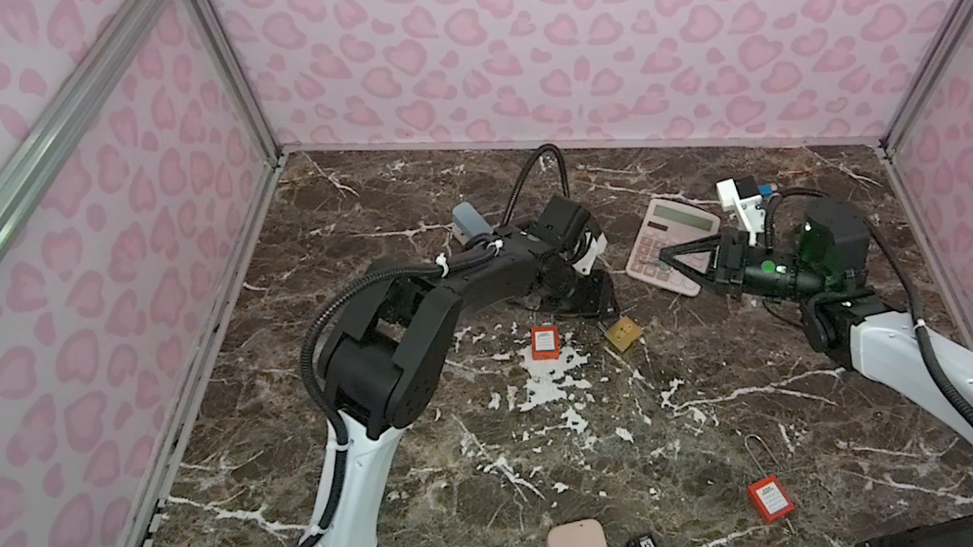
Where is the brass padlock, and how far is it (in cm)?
(623, 333), 96.8 cm
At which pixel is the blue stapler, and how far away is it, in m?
(469, 223), 1.044 m
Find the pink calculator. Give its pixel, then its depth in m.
(667, 224), 1.080 m
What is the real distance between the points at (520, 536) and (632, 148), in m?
0.691
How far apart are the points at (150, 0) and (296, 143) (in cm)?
42.4
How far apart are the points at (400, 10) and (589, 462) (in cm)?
73.9
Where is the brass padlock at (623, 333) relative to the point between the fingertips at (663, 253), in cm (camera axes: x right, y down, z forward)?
-2.9, 13.2, 16.5
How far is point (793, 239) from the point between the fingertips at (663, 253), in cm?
15.2
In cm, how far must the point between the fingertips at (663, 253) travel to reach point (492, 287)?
23.6
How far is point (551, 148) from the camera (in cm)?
89.0
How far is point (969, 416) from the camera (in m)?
0.462
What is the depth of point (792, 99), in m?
1.197
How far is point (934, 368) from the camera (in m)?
0.521
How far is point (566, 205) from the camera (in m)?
0.835
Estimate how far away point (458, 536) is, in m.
0.807
